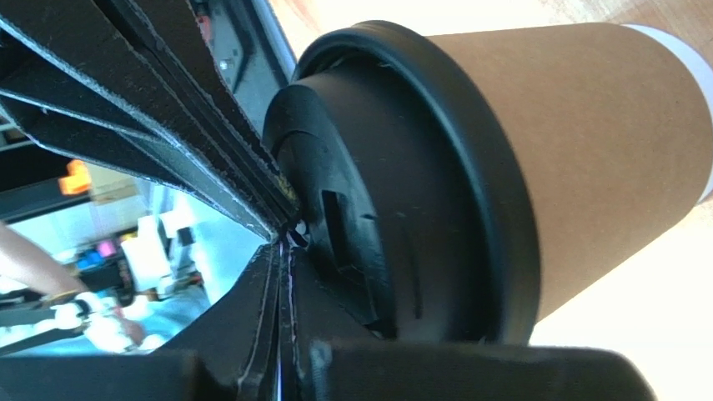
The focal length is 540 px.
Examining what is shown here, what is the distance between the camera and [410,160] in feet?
0.34

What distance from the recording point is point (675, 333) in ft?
0.60

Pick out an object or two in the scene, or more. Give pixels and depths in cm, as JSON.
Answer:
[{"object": "lid", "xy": [436, 196], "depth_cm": 10.2}, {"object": "cup", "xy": [605, 146], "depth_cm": 11.9}]

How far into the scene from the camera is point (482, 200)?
0.10m

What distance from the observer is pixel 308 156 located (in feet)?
0.40

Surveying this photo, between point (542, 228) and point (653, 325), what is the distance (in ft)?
0.36

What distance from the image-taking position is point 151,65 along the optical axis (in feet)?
0.35

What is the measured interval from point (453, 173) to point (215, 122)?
5.4 cm

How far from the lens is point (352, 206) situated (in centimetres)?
10.7

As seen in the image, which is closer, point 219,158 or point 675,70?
point 219,158

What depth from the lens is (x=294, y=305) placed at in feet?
0.32

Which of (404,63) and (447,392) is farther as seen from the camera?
(404,63)

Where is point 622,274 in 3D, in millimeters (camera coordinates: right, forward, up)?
(88, 193, -25)

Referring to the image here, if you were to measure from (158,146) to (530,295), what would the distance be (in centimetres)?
9.2

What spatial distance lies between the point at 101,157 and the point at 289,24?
0.750 feet

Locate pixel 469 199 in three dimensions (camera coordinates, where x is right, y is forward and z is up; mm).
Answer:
(20, 103, 0)

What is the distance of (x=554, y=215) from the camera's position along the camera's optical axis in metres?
0.11

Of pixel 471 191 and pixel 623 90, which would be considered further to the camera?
pixel 623 90
